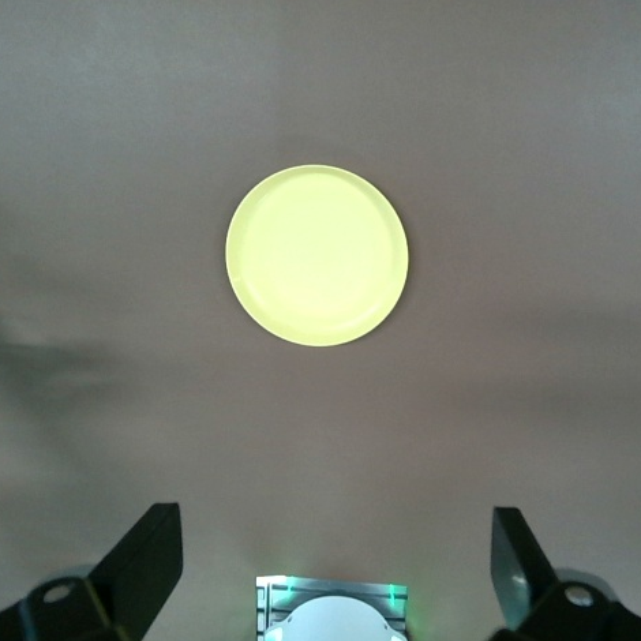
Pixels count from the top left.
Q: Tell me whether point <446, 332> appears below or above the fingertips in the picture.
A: above
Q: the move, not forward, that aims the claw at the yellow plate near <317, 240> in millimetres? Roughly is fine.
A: left: 47 / up: 105
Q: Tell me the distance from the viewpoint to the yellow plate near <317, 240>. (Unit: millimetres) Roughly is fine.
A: 544
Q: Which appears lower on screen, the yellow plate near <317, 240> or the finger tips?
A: the finger tips
